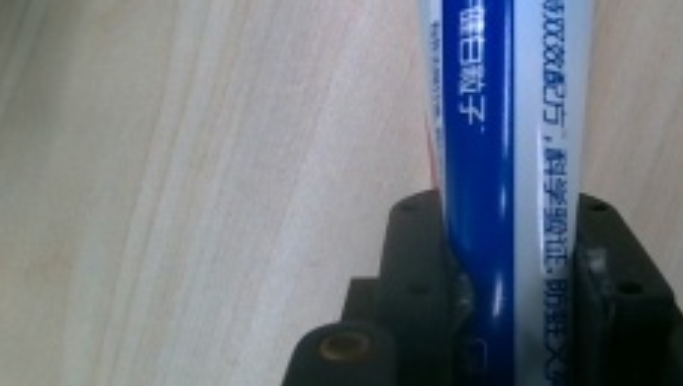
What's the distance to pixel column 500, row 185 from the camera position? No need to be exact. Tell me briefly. Around 3 inches.
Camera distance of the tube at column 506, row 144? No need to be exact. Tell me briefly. The camera is 3 inches from the tube at column 506, row 144.
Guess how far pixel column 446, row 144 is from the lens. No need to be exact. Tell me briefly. Roughly 3 inches from the viewpoint.
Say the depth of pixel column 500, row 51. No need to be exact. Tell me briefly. Pixel column 500, row 51 sits about 3 inches away.
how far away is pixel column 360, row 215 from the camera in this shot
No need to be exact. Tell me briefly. The camera is 6 inches from pixel column 360, row 215.
